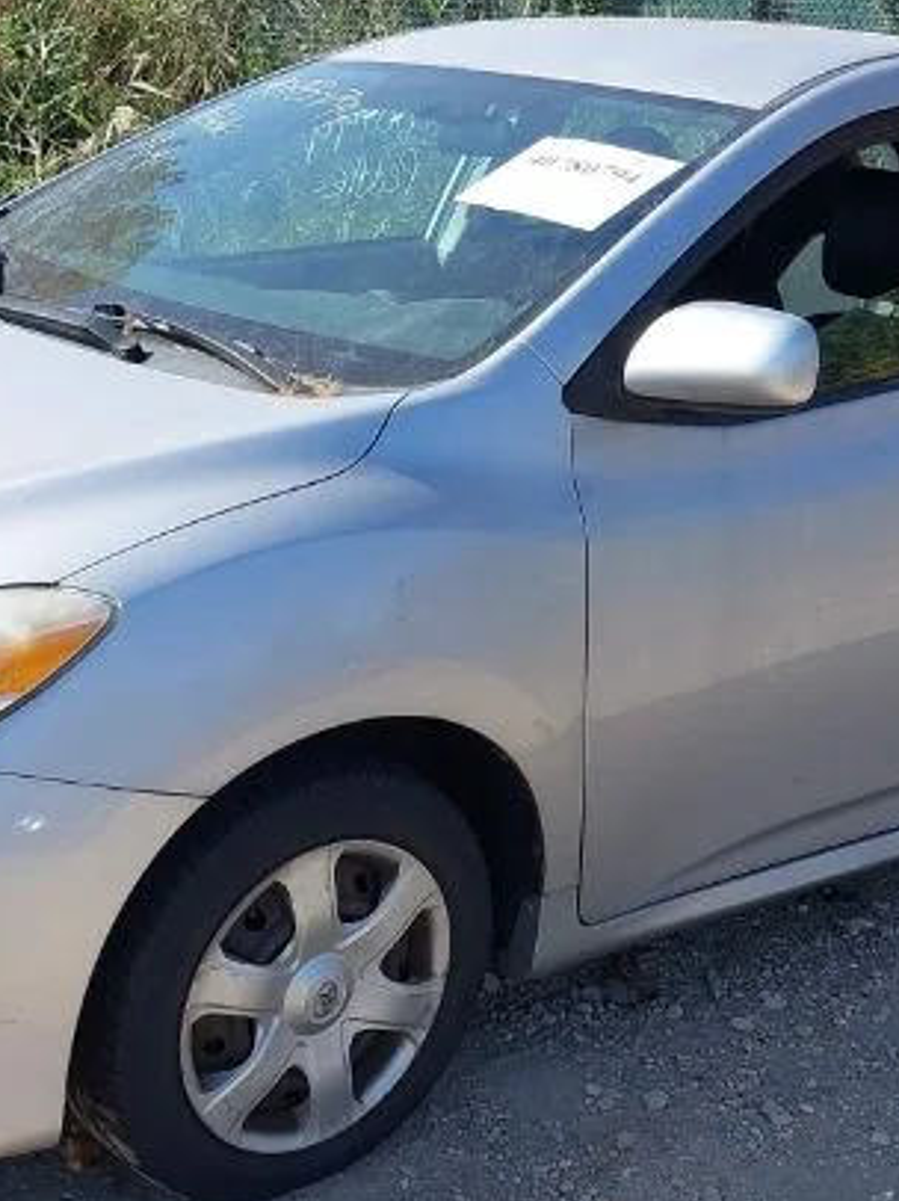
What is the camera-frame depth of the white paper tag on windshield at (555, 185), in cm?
396.9
